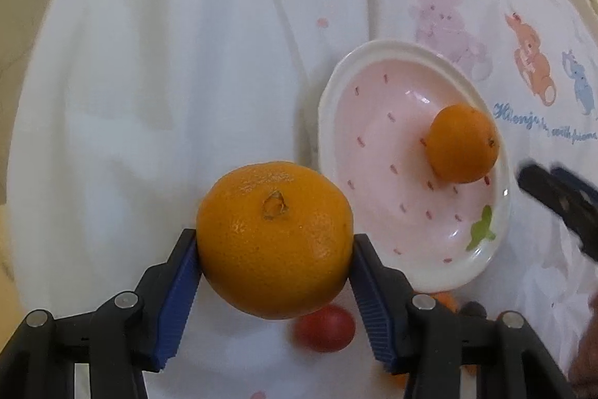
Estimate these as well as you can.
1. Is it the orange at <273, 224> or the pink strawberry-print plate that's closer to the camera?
orange
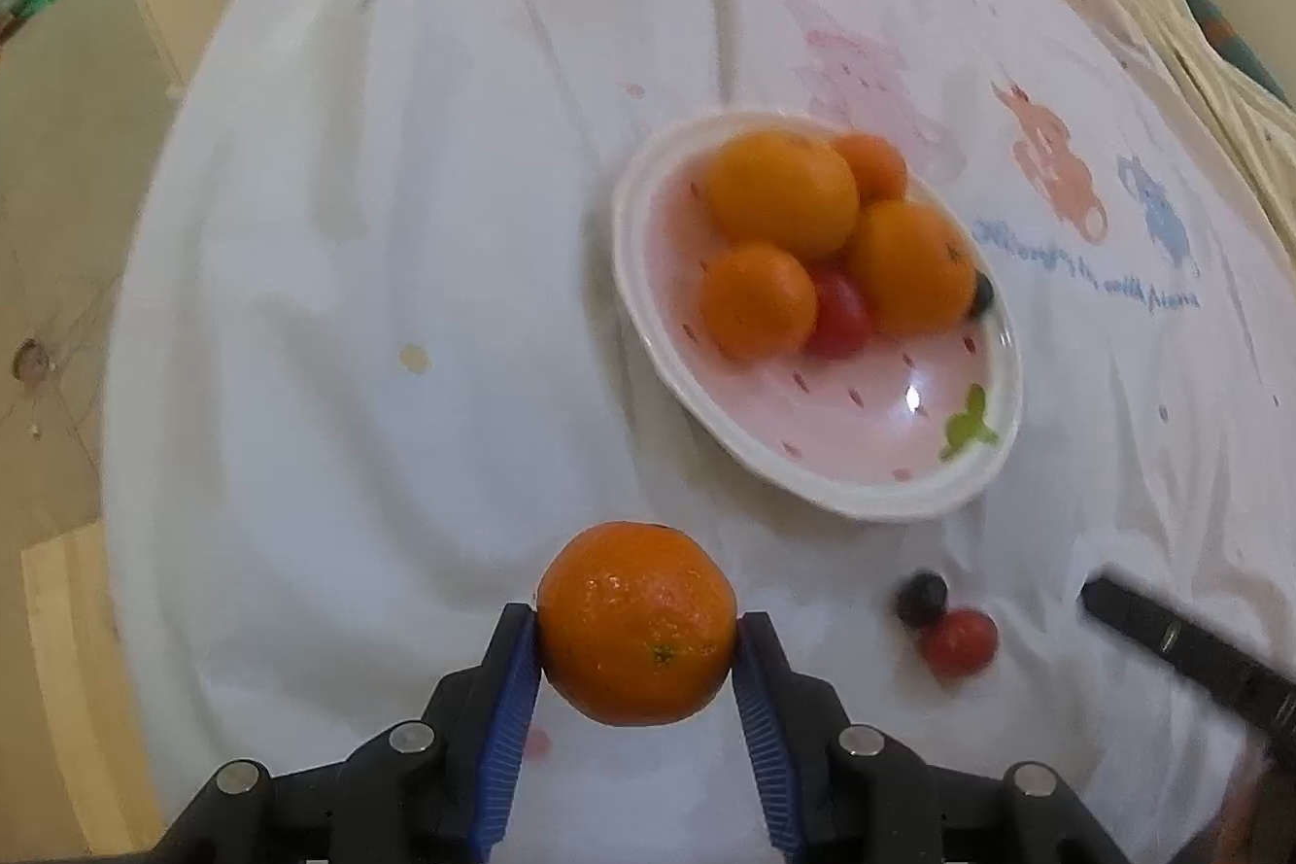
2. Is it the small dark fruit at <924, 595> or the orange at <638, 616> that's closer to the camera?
orange
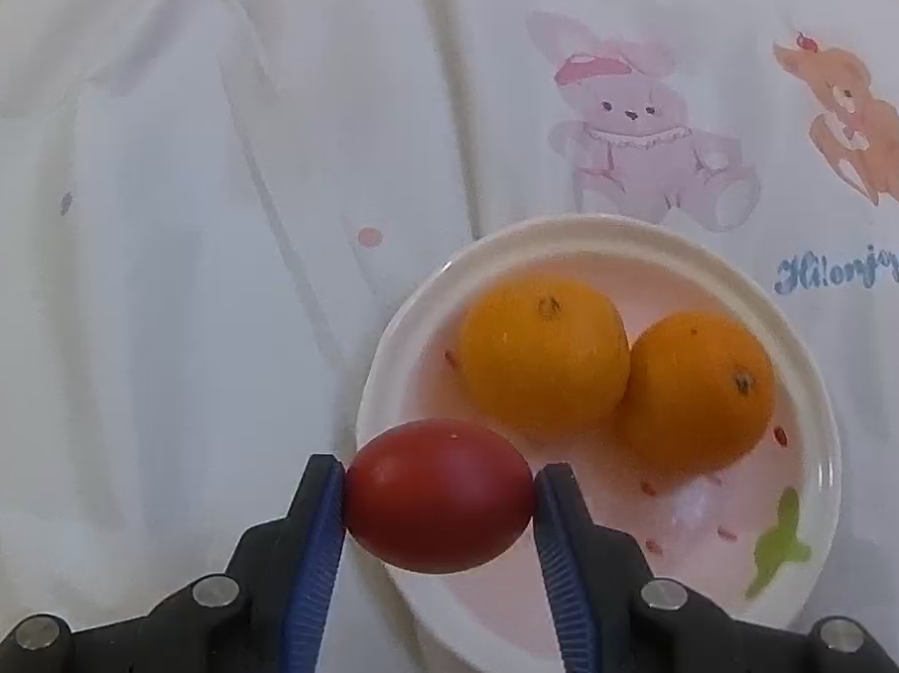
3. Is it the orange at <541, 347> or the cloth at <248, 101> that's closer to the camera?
orange
